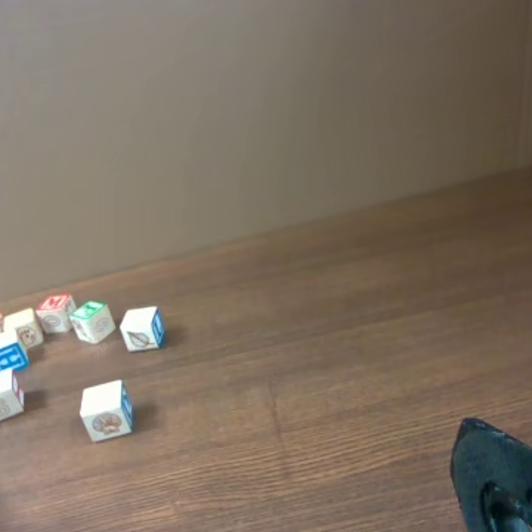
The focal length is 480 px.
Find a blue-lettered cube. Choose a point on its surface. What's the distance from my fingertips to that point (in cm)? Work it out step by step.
Where the fingertips would meet: at (220, 440), depth ≈ 9.5 cm
Blue-lettered cube: at (142, 324), depth ≈ 44.5 cm
Forward = object depth - fingertip depth = 44.5 - 9.5 = 35.0 cm
Right of the fingertips ≈ -7.3 cm
Down from the fingertips ≈ 2.0 cm
Total distance = sqrt(forward^2 + right^2 + down^2) = sqrt(35.0^2 + (-7.3)^2 + 2.0^2) = 35.8 cm
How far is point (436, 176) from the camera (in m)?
0.643
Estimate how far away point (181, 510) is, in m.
0.291
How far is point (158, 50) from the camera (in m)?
0.529
